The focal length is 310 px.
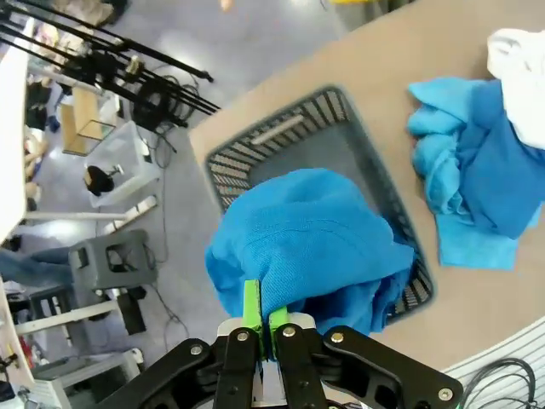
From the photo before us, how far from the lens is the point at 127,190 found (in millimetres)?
1738

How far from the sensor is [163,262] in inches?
67.90

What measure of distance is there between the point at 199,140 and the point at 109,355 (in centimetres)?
186.4

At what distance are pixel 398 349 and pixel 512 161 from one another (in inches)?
13.14

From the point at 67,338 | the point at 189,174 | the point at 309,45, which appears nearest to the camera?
the point at 309,45

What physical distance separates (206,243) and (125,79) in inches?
36.66

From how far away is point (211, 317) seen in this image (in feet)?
5.229

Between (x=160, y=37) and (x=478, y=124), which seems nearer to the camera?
(x=478, y=124)

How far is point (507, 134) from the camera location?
29.1cm

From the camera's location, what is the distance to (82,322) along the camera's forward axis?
6.798 ft

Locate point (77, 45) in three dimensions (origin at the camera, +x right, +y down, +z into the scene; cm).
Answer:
(-170.3, -140.4, 203.5)

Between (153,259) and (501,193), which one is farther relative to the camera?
(153,259)

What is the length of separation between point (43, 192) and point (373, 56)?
3.062 metres

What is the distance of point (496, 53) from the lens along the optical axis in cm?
31.8

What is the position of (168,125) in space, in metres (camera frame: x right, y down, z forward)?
(-0.625, -0.485, 1.734)

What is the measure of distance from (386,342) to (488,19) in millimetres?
596

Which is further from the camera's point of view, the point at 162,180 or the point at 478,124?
the point at 162,180

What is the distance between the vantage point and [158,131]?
5.775ft

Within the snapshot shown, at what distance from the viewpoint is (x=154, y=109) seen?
4.627 ft

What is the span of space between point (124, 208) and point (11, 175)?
914 mm

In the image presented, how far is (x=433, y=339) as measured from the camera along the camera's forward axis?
0.415 metres

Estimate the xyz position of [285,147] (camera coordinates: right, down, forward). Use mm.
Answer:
(22, -98, 506)

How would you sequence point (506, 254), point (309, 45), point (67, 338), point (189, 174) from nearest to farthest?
point (506, 254)
point (309, 45)
point (189, 174)
point (67, 338)
